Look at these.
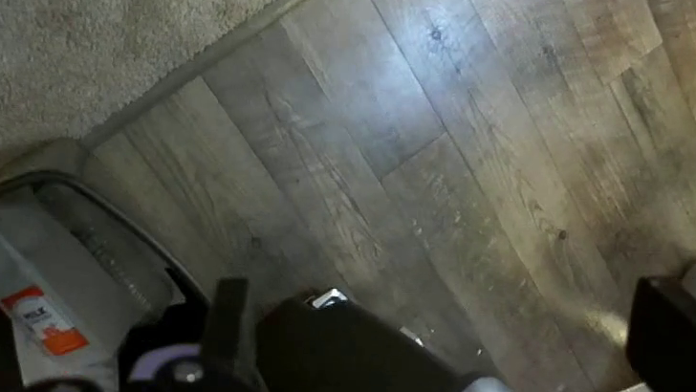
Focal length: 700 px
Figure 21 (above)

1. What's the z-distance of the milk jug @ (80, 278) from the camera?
Approx. 870 millimeters.
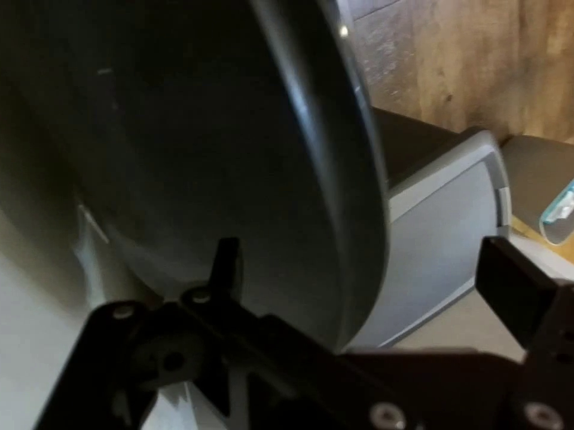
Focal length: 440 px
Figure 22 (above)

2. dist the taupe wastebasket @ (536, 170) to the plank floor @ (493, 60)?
Approx. 363 millimeters.
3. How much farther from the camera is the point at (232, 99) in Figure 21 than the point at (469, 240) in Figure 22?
514 millimeters.
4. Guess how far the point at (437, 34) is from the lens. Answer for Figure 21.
Approx. 1255 millimeters.
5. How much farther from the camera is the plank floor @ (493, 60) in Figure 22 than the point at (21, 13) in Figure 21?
298 millimeters.
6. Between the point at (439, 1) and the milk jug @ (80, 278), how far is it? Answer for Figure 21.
Approx. 761 millimeters.
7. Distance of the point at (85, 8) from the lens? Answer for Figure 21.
Approx. 1042 millimeters.
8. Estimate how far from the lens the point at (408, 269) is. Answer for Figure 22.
Approx. 602 millimeters.
